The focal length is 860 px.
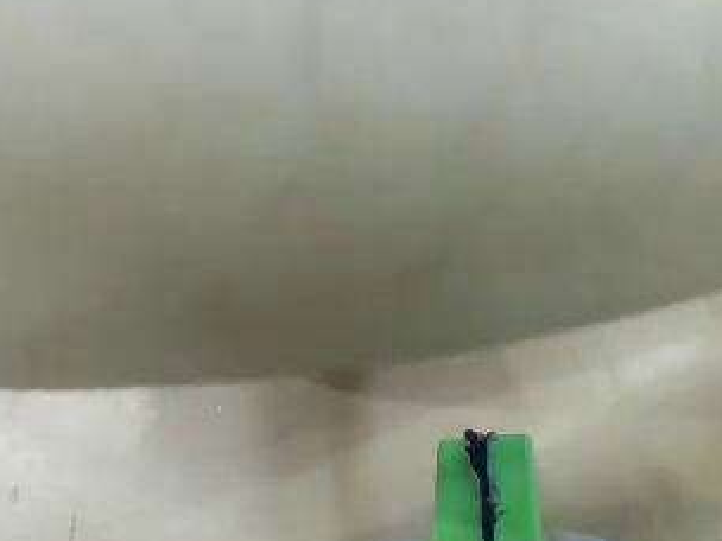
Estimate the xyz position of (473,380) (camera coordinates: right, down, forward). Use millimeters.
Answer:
(26, 25, 195)

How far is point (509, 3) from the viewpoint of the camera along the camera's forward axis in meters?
0.089

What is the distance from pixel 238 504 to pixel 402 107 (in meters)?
0.113

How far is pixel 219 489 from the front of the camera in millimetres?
179

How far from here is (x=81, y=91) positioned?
0.259ft

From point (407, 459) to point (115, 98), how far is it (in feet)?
0.395

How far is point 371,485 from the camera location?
0.580ft

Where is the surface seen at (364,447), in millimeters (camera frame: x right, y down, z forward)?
(0, 38, 184)

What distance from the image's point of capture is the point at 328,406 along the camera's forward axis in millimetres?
193

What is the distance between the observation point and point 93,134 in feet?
0.268

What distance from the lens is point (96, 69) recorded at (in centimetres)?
7.8

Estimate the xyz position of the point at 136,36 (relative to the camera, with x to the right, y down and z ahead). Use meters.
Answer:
(-0.022, -0.022, 0.078)

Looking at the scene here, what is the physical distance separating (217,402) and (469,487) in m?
0.081

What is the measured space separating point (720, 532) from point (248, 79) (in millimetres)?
133

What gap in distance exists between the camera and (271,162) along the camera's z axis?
0.089 meters

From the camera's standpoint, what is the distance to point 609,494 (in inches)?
6.62

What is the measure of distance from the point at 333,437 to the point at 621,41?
11.8 centimetres
